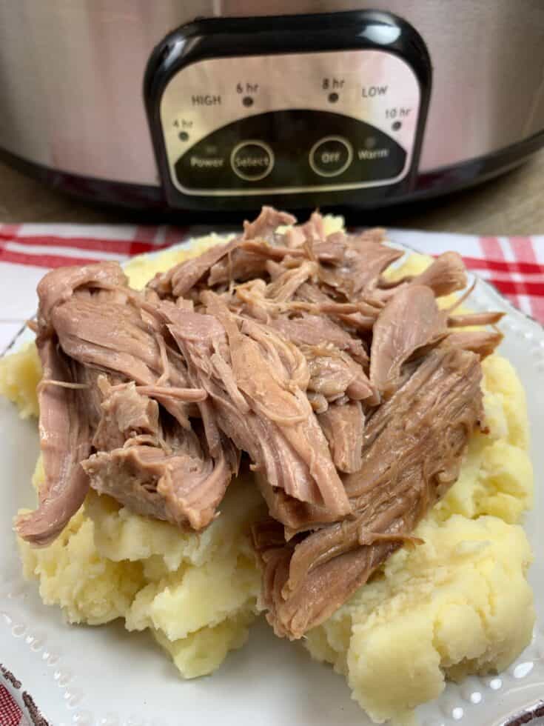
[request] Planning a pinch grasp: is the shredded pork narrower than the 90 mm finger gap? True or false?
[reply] false
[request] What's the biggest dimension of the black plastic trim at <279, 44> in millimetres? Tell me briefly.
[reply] Maybe 124 mm.
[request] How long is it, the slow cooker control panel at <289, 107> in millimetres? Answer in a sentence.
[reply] That's around 128 mm.
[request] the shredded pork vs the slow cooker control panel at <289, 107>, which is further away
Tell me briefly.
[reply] Probably the slow cooker control panel.
